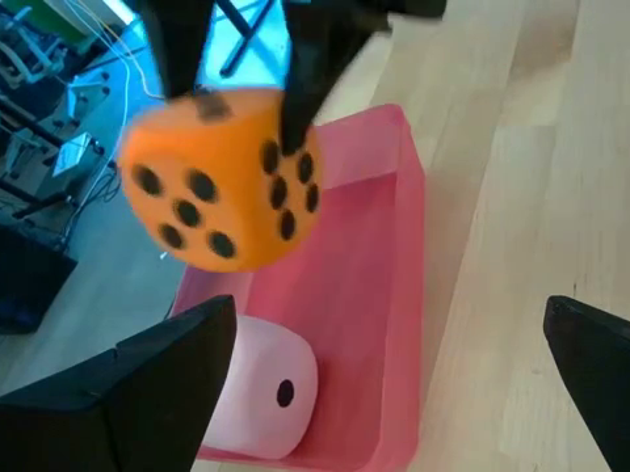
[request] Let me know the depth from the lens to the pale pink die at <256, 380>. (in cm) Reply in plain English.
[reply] Measured from the camera, the pale pink die at <256, 380> is 25.8 cm away.
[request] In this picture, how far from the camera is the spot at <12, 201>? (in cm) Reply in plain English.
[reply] The spot at <12, 201> is at a depth of 298.8 cm.
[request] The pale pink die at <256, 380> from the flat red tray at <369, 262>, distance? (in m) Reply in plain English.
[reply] A string stretched from the pale pink die at <256, 380> to the flat red tray at <369, 262> would measure 0.138 m.
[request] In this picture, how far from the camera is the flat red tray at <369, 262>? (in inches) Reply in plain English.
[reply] Measured from the camera, the flat red tray at <369, 262> is 13.8 in away.
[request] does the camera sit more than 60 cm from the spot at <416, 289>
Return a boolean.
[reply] false
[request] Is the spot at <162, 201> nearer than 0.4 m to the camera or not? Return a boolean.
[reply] true
